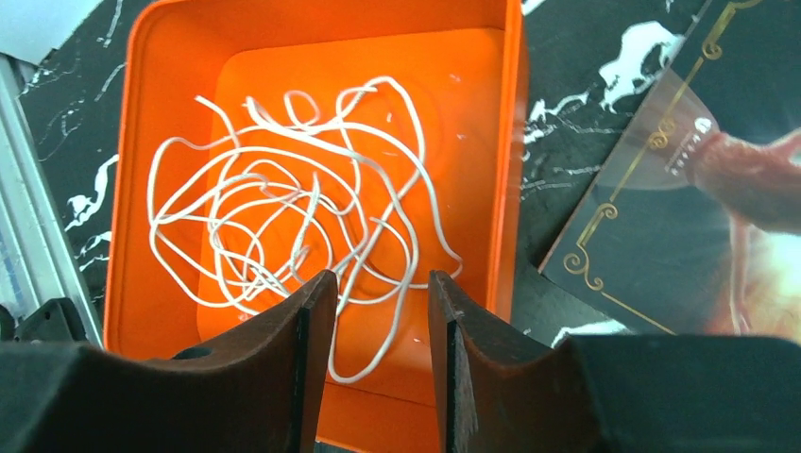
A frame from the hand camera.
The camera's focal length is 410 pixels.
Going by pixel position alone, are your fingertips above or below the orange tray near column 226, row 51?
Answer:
The fingertips appear below the orange tray near column 226, row 51 in the image.
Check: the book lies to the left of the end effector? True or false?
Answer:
False
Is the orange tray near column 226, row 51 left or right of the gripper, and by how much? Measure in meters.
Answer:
The sideways correction needed to align the end effector with the orange tray is 0.094 metres to the left.
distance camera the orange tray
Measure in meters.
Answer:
The distance between the camera and the orange tray comes out to 0.240 metres.
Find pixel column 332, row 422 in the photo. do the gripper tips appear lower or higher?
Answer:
The gripper tips are higher in the photo.
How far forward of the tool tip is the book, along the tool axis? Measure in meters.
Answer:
The axial distance from the jaws to the book is 0.008 metres.
